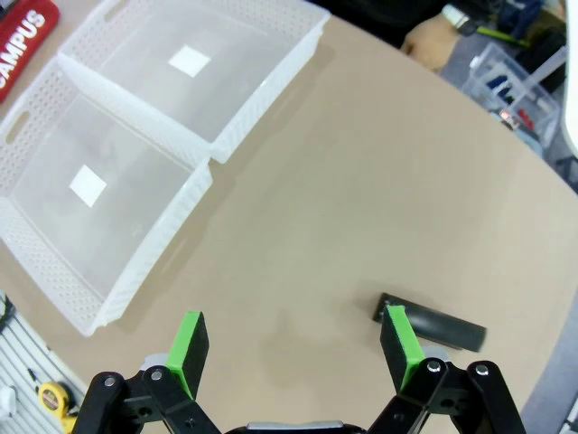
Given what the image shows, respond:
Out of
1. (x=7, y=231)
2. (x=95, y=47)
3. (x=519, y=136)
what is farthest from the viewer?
(x=519, y=136)

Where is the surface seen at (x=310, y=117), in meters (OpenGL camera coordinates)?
(0.025, 0.126, -0.375)

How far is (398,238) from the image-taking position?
35.2 centimetres

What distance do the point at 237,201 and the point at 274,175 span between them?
0.163 ft

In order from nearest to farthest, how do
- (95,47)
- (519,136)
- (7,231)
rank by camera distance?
(7,231), (95,47), (519,136)

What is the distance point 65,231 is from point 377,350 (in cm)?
40.0

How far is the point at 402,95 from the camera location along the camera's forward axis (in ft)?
1.25

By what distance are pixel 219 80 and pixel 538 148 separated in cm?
108.3

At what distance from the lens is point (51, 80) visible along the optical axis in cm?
32.5

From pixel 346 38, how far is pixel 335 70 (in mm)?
61

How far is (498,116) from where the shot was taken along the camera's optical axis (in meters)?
0.91

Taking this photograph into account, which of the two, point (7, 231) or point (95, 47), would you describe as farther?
point (95, 47)

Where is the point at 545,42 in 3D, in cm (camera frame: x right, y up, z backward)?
(133.7, 95.0, -113.5)

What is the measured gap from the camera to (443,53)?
0.43 m

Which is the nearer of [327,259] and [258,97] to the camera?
[258,97]

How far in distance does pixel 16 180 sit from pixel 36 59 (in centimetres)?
23.5

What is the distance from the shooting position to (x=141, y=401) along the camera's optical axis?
84 mm

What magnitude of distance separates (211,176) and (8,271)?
0.33 meters

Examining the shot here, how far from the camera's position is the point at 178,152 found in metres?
0.34

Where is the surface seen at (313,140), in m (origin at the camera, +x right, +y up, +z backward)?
(0.028, 0.096, -0.370)

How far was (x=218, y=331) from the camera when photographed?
333mm

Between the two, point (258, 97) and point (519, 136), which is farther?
point (519, 136)

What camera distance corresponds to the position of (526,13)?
1.22 m
